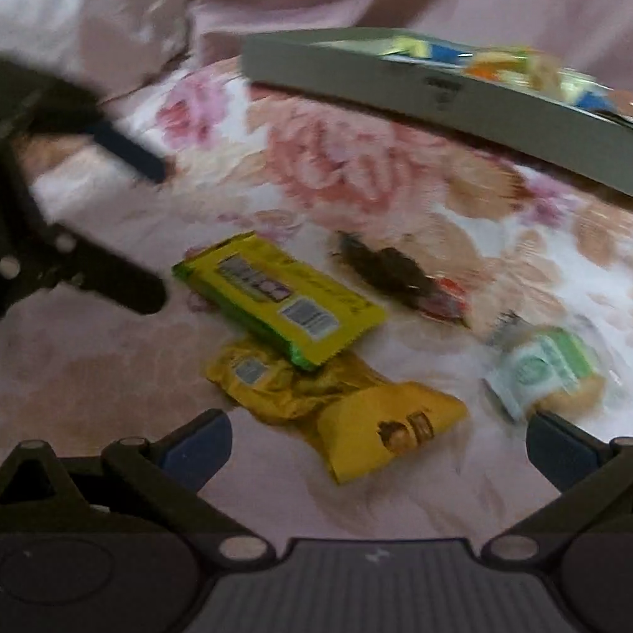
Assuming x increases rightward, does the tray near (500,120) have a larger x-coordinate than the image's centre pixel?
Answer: yes
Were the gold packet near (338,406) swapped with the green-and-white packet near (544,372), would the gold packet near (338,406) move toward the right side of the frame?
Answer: yes
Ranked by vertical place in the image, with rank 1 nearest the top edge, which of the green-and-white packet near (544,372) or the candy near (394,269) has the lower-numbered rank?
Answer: the candy
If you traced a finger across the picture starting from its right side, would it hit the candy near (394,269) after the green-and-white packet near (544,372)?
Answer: yes
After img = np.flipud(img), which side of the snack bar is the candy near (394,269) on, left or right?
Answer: right
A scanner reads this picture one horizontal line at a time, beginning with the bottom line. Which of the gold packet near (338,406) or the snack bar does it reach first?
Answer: the gold packet
